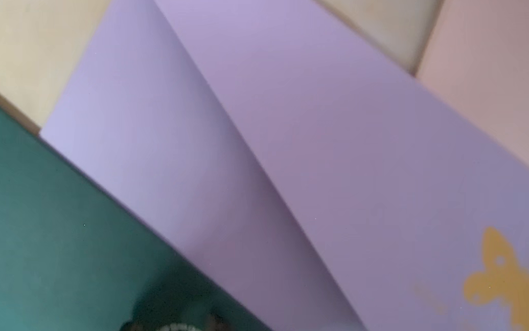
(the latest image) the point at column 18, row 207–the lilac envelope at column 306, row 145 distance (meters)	0.075
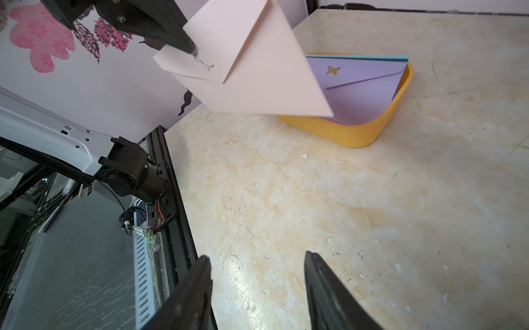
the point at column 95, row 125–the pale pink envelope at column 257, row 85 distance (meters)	0.680
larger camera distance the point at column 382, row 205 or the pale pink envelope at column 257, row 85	point at column 382, row 205
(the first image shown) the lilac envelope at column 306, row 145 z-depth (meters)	0.086
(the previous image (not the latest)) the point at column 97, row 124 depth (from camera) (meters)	0.078
